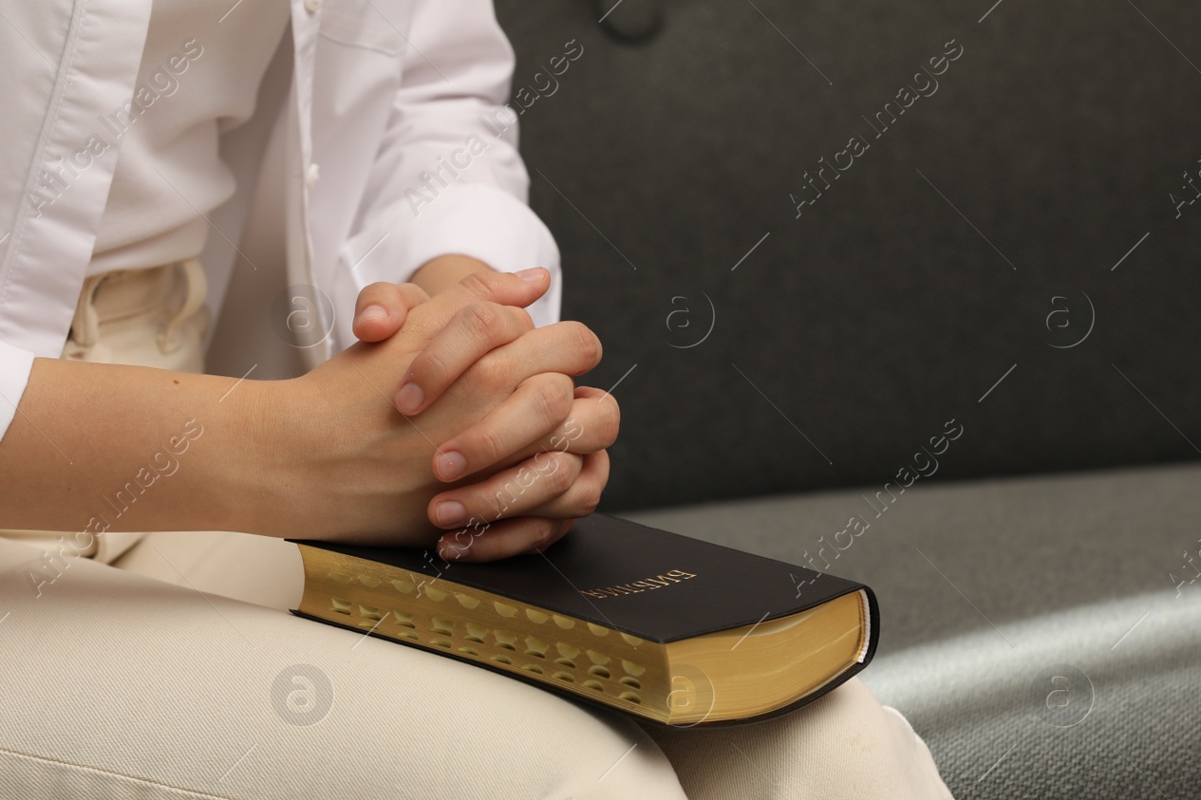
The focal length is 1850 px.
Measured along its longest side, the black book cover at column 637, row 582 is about 9.3 inches.
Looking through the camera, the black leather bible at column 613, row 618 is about 27.6 inches away.
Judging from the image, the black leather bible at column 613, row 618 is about 9.0 inches long.
